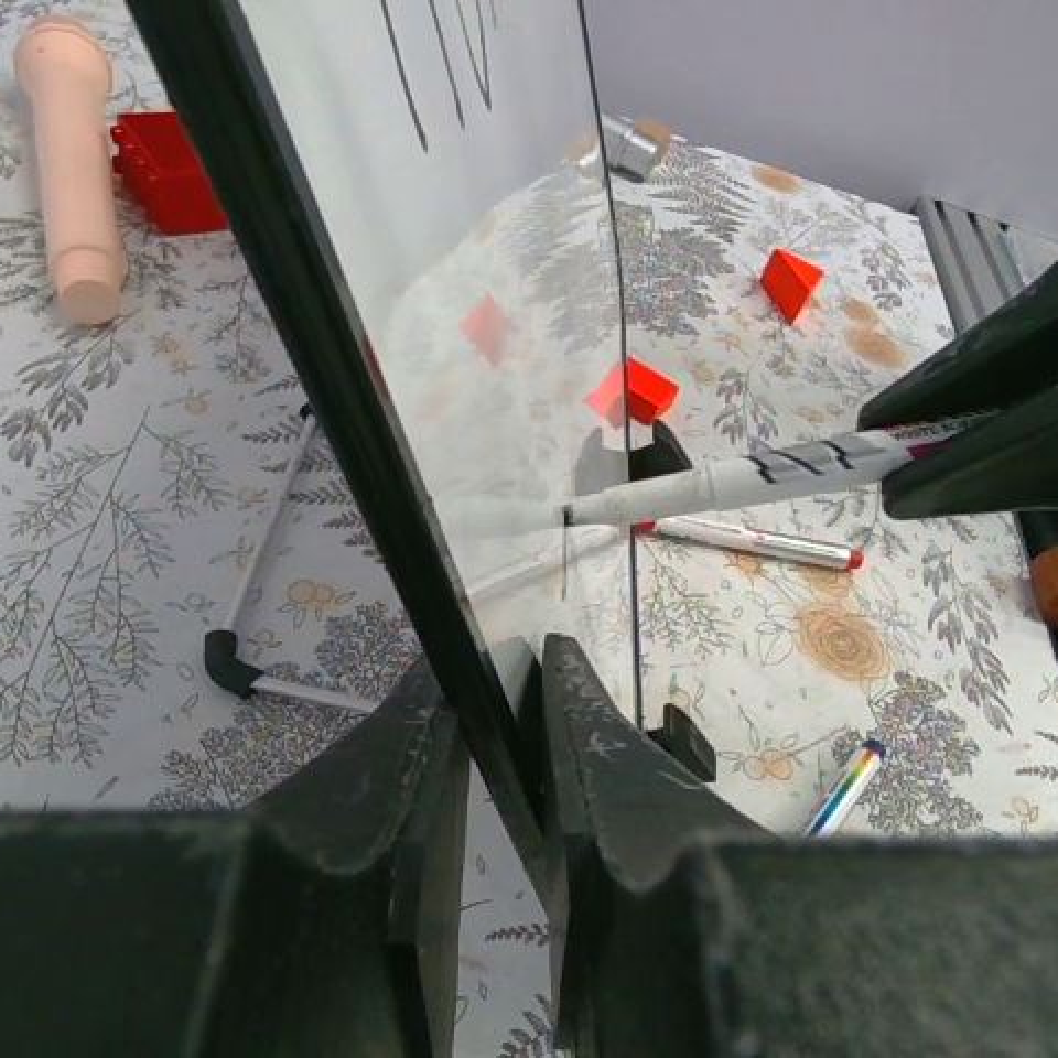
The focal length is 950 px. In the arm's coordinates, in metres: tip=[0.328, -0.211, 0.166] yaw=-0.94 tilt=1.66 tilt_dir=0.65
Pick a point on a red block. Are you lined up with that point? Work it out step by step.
Red block: pixel (157, 164)
Spot straight below the gripper: (502, 658)
Error right in the picture ≈ -0.151 m
Error up in the picture ≈ 0.363 m
Picture right, in the arm's axes = (cos(yaw), sin(yaw)) = (cos(-0.94), sin(-0.94)) = (0.590, -0.808)
Picture up, in the arm's axes = (-sin(yaw), cos(yaw)) = (0.808, 0.590)
Move = error right × picture right + error up × picture up = -0.151 × (0.590, -0.808) + 0.363 × (0.808, 0.590) = (0.204, 0.336) m
New position = tip + move = (0.328, -0.211) + (0.204, 0.336) = (0.532, 0.125) m
Distance to move = √(0.204² + 0.336²) = 0.393 m
Lined up (within 0.02 m)? 0.393 ≥ 0.02, so no
